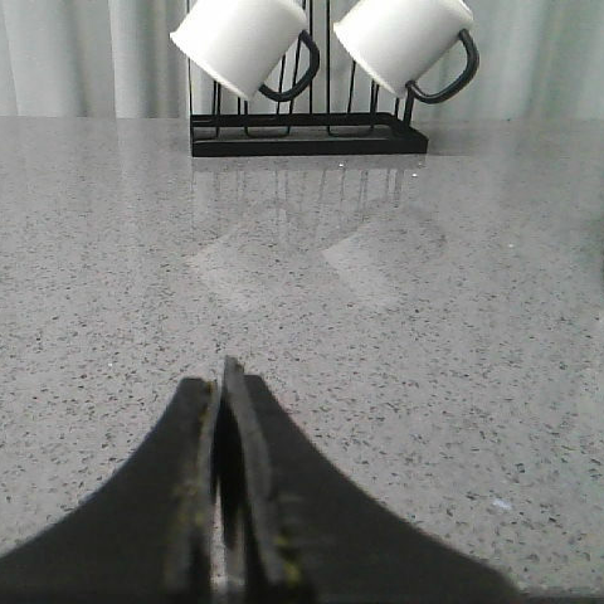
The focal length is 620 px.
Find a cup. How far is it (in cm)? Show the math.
Position in the image: (395, 38)
Opposite edges: (349, 52), (477, 52)
Size in pixels = 477 - 349 = 128 px
Actual size ~ 11.0 cm
Depth = focal length * actual size / size in pixels = 620 * 11.0 / 128 = 53.3 cm
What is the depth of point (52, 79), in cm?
73.5
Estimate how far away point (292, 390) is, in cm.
25.7
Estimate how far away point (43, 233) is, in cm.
41.3
